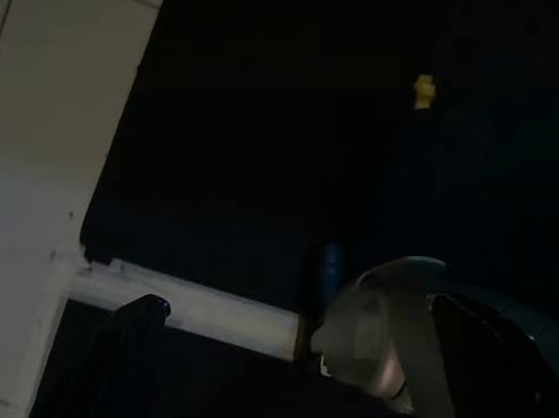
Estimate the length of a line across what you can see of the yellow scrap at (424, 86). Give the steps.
Actual size ≈ 4.9 cm
Endpoints: (424, 74), (424, 109)
Apparent size = 109 − 74 = 35 px
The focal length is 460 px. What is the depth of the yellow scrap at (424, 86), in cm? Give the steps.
Distance from the camera = focal length × actual size ÷ apparent size = 460 × 4.9 ÷ 35 = 64.4 cm
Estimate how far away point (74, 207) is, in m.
0.628
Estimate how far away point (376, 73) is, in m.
0.657
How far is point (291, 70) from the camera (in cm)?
64.5
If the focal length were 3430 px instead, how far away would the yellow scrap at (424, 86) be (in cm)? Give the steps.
Distance from the camera = focal length × actual size ÷ apparent size = 3430 × 4.9 ÷ 35 = 480.2 cm
